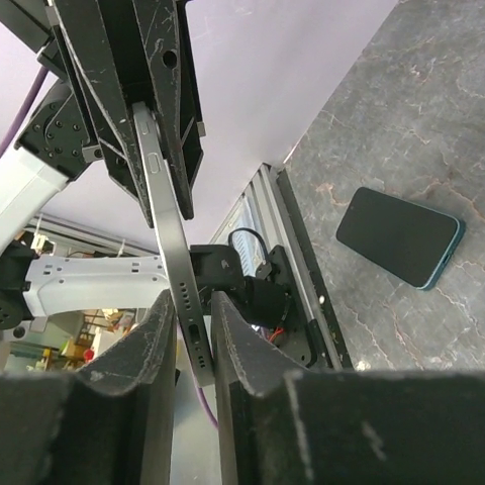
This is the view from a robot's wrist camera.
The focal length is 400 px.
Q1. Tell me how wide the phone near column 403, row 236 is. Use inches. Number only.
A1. 2.8

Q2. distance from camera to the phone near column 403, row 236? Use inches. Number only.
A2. 15.2

